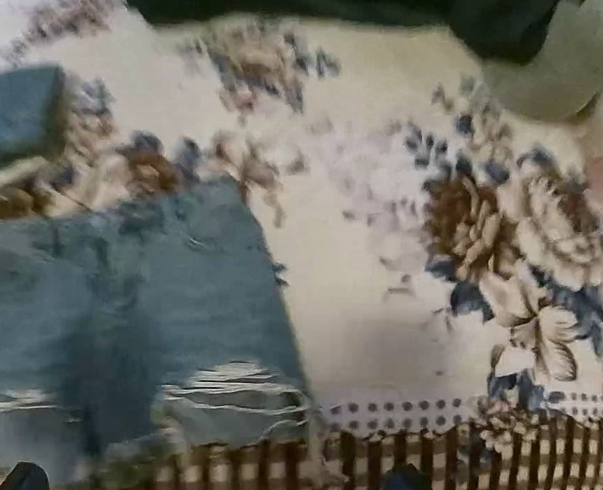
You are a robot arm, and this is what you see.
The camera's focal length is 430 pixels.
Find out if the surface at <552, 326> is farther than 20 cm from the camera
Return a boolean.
True
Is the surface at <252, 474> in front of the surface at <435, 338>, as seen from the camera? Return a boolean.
True
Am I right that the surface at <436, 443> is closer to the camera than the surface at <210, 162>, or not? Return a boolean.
True
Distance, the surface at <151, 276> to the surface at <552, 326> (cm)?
48
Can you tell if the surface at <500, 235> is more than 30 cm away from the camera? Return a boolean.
True
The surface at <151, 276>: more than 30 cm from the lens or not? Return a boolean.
True
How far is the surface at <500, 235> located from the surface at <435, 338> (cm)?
17
